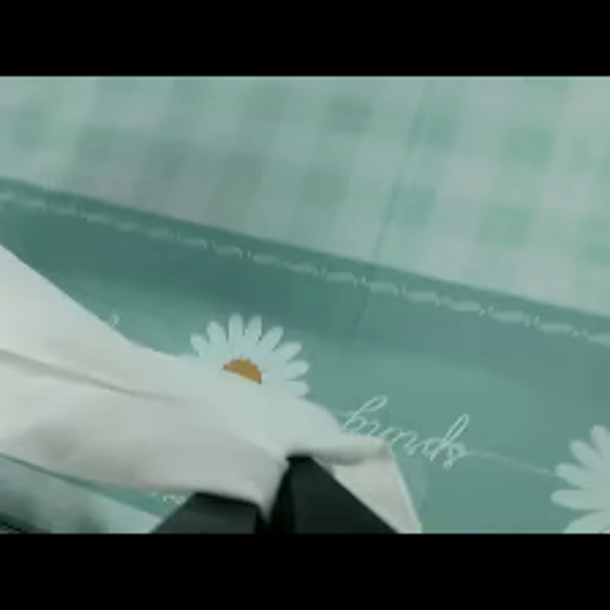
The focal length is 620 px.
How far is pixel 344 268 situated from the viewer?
0.540 m

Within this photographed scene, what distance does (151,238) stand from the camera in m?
0.588

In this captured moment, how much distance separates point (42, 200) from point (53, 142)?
6.1cm

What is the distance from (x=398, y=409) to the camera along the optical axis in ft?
1.654

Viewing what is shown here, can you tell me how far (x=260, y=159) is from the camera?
58.1cm

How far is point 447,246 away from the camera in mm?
525

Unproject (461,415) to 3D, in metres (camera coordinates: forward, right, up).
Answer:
(0.492, 0.155, -0.060)

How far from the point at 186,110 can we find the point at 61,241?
176 mm

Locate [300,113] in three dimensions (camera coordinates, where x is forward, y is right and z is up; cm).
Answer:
(58.6, 3.4, 21.2)

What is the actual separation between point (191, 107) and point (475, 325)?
0.337m

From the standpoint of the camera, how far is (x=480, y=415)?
48.8 cm

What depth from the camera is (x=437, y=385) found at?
0.500 m

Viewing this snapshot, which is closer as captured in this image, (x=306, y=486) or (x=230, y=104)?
(x=306, y=486)

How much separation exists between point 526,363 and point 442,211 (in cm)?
14.6

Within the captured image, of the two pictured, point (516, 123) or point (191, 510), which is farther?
point (516, 123)

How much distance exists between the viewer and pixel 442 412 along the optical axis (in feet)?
1.626

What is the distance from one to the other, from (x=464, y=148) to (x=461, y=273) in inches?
4.51

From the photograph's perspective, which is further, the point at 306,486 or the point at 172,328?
the point at 172,328

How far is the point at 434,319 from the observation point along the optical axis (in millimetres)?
513

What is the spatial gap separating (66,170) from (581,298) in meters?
0.485

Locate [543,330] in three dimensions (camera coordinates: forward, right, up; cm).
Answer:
(49.1, 21.9, 0.6)
